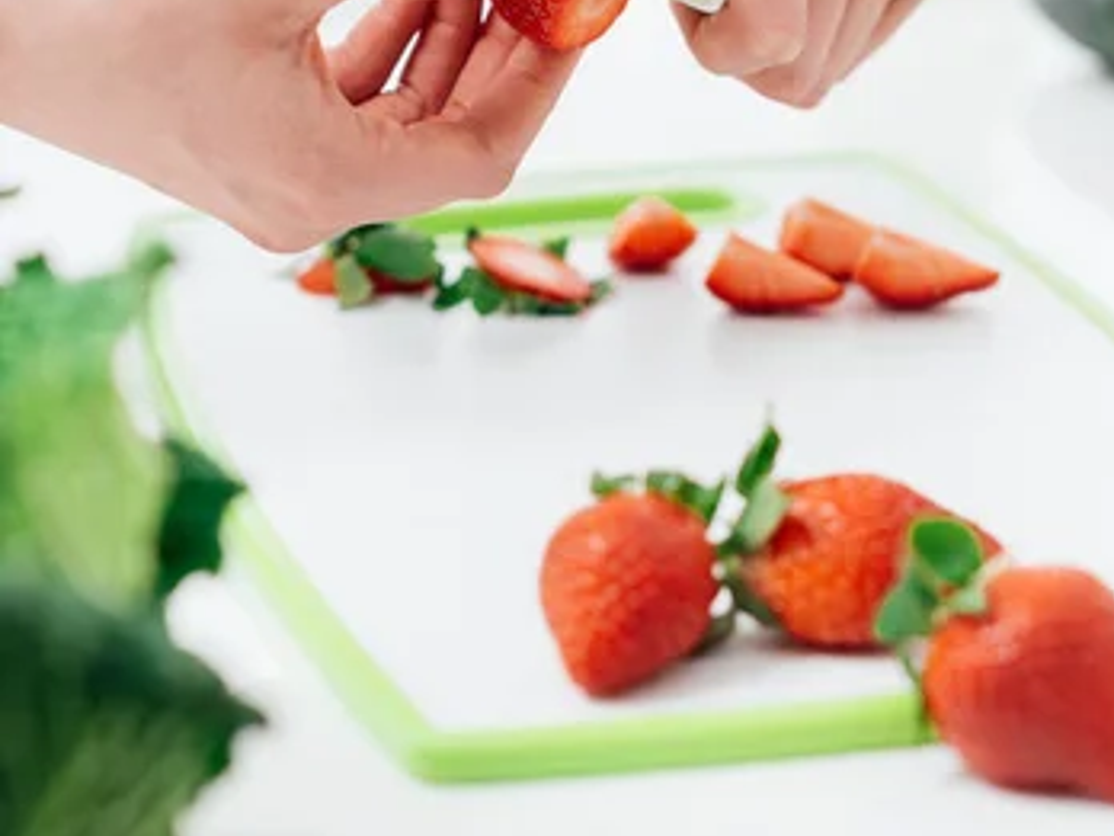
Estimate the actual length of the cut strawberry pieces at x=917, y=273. around 0.029 m
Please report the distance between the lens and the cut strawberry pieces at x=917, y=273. around 0.980 m
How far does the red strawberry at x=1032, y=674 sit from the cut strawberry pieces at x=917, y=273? around 0.210 m
